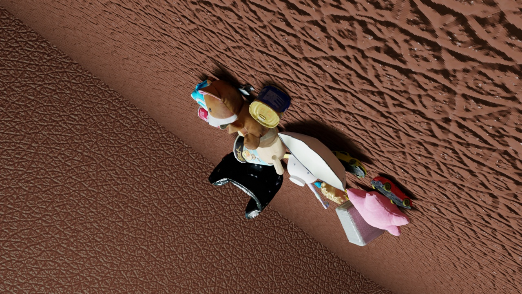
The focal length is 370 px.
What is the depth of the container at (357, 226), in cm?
111.3
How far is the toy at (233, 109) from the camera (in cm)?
93.3
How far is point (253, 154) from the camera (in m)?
1.119
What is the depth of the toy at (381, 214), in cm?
97.2
